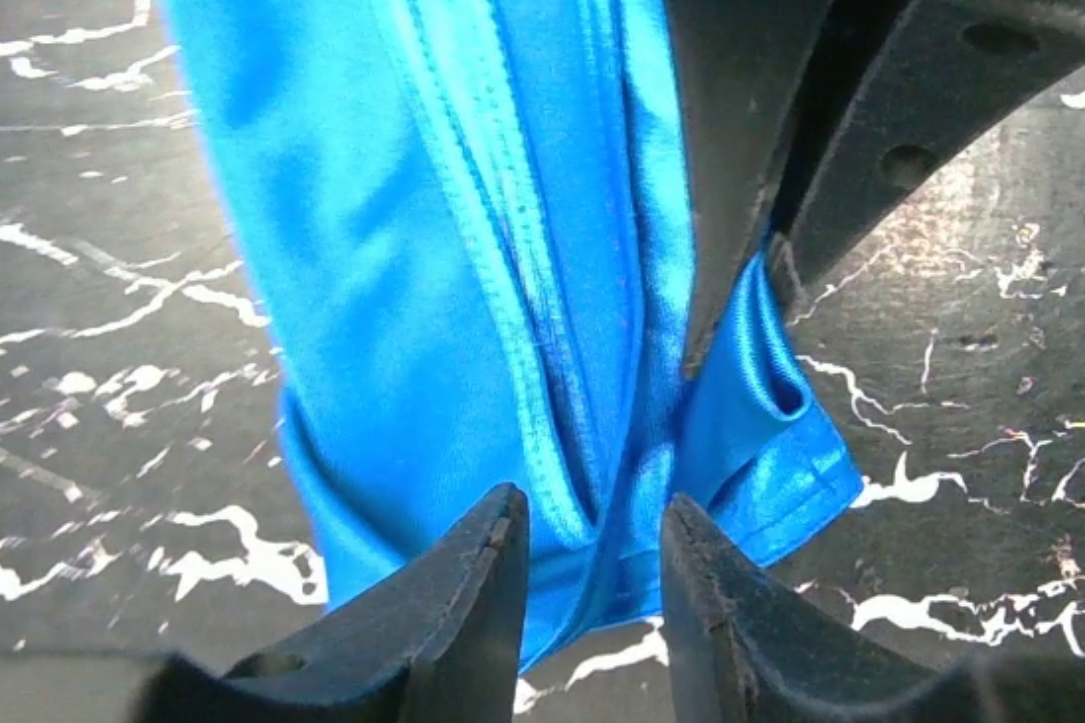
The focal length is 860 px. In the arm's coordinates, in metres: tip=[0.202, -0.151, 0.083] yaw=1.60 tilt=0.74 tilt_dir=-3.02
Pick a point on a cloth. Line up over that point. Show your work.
Cloth: at (429, 58)
Spot straight below the gripper: (614, 441)
Gap right in the picture ≈ -0.046 m
Gap up in the picture ≈ 0.092 m
Picture right, in the arm's axes = (cos(yaw), sin(yaw)) = (cos(1.60), sin(1.60)) = (-0.029, 1.000)
Picture up, in the arm's axes = (-sin(yaw), cos(yaw)) = (-1.000, -0.029)
Move = gap right × picture right + gap up × picture up = -0.046 × (-0.029, 1.000) + 0.092 × (-1.000, -0.029) = (-0.091, -0.049) m
Target = tip + move = (0.202, -0.151) + (-0.091, -0.049) = (0.111, -0.200) m
Distance to move = √((-0.091)² + (-0.049)²) = 0.103 m
Lined up before the move (within 0.02 m)? 0.103 ≥ 0.02, so no
